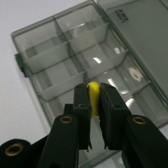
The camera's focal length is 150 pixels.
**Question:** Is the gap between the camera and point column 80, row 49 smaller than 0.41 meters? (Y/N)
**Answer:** Y.

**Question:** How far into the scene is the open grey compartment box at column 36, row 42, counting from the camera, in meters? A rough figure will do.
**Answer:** 0.24 meters.

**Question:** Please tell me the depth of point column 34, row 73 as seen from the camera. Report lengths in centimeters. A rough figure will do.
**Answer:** 23 centimeters.

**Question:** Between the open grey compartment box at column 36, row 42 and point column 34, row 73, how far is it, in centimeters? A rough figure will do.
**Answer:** 5 centimeters.

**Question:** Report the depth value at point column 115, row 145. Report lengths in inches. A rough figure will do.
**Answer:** 3 inches.

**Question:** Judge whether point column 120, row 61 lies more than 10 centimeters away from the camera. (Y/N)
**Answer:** Y.

